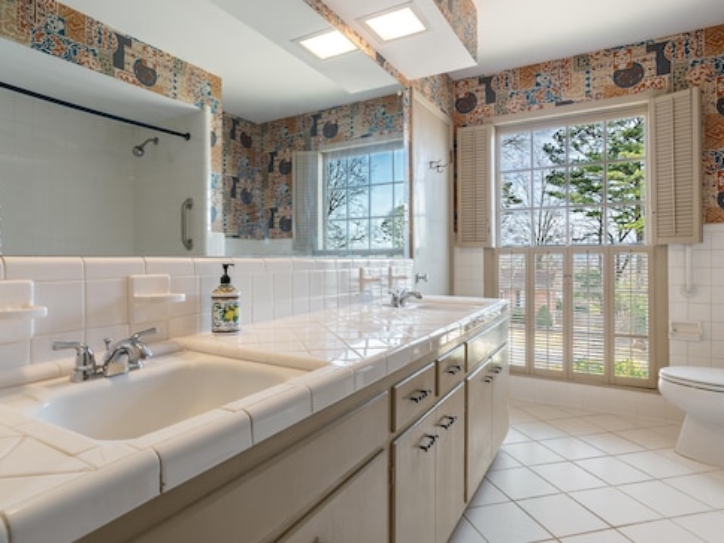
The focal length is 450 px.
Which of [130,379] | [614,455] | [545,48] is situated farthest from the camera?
[545,48]

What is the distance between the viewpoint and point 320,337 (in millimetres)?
1222

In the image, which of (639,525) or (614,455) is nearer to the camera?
(639,525)

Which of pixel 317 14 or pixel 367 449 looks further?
pixel 317 14

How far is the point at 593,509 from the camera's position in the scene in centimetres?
200

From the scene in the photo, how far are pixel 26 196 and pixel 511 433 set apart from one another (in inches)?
110

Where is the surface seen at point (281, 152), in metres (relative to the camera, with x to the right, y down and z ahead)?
(-0.30, -0.44, 1.64)

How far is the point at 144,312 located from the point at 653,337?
3285 millimetres

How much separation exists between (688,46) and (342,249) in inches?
110

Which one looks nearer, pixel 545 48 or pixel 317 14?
pixel 317 14

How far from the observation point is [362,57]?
84.7 inches

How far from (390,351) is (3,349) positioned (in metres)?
0.79

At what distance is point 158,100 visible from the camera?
1.12 m

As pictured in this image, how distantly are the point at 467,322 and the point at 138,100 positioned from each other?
1.27 m

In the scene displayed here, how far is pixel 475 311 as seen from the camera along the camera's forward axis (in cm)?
192

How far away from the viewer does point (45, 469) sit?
1.43 feet

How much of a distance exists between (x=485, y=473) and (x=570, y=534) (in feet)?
1.55

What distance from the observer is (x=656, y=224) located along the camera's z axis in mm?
3105

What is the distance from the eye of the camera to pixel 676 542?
180 cm

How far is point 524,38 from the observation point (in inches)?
120

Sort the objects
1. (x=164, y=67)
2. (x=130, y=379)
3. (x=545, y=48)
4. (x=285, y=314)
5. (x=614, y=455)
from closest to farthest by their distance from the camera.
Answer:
(x=130, y=379) < (x=164, y=67) < (x=285, y=314) < (x=614, y=455) < (x=545, y=48)

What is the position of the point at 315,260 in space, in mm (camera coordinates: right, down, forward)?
(-197, -47, 1837)

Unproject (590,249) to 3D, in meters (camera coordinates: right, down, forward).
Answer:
(1.63, -0.16, 3.34)
